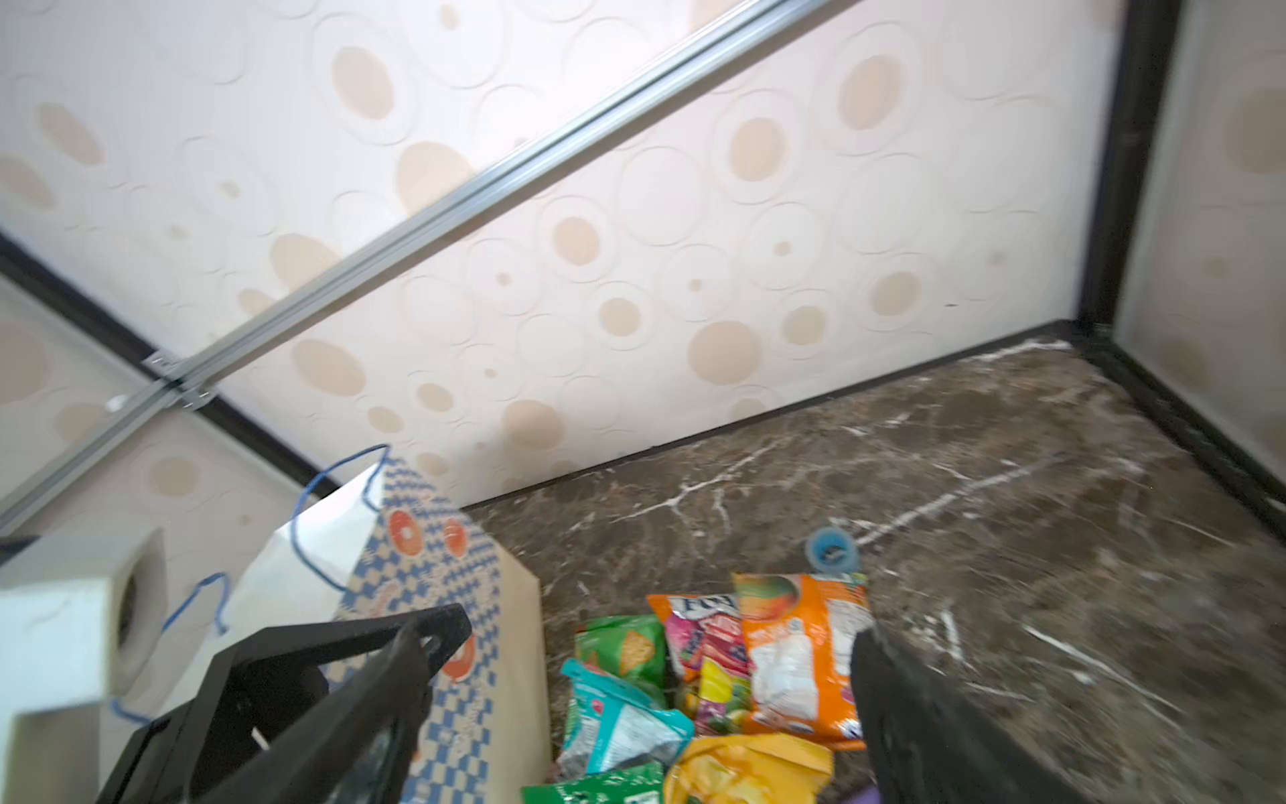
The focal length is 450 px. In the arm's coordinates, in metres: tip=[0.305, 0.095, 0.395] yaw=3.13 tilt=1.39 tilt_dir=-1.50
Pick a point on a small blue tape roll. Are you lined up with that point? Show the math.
Small blue tape roll: at (828, 548)
Spot straight below the gripper: below the image
Error right in the image ≈ 0.041 m
Error up in the image ≈ 0.241 m
Image right, in the arm's axes = (cos(yaw), sin(yaw)) = (cos(3.13), sin(3.13)) = (-1.000, 0.012)
Image up, in the arm's axes = (-sin(yaw), cos(yaw)) = (-0.012, -1.000)
Move = error right · image right + error up · image up = 0.041 · (-1.000, 0.012) + 0.241 · (-0.012, -1.000) = (-0.044, -0.241) m
New position = tip + move = (0.305, 0.095) + (-0.044, -0.241) = (0.261, -0.146) m
Length of the move = √((-0.044)² + (-0.241)²) = 0.245 m
Lined up (within 0.02 m)? 0.245 ≥ 0.02, so no
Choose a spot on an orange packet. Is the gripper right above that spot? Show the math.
Orange packet: at (806, 615)
Spot straight below the gripper: below the image
Error right in the image ≈ 0.003 m
Error up in the image ≈ 0.160 m
Image right, in the arm's axes = (cos(yaw), sin(yaw)) = (cos(3.13), sin(3.13)) = (-1.000, 0.012)
Image up, in the arm's axes = (-sin(yaw), cos(yaw)) = (-0.012, -1.000)
Move = error right · image right + error up · image up = 0.003 · (-1.000, 0.012) + 0.160 · (-0.012, -1.000) = (-0.005, -0.160) m
New position = tip + move = (0.305, 0.095) + (-0.005, -0.160) = (0.300, -0.065) m
Length of the move = √((-0.005)² + (-0.160)²) = 0.160 m
Lined up (within 0.02 m)? 0.160 ≥ 0.02, so no
